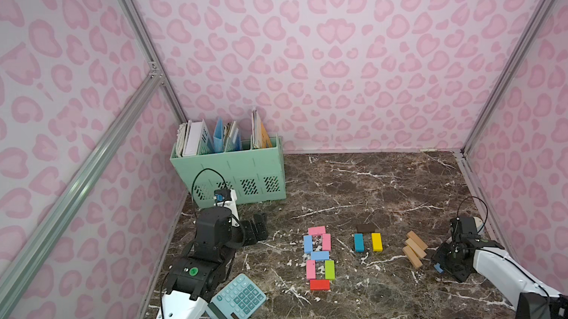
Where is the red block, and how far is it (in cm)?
(317, 284), 86.7 cm
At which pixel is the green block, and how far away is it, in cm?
(329, 266), 90.3 cm
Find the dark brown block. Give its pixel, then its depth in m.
(362, 227), 0.993 m
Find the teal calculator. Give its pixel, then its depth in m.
(237, 301), 0.820 m
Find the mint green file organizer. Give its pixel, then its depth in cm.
(256, 174), 95.4 cm
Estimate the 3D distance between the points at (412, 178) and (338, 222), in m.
0.373
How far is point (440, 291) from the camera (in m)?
0.856
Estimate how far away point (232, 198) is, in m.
0.666
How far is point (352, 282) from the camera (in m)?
0.875
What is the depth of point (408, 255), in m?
0.919
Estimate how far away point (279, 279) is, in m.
0.884
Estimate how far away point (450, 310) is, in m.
0.822
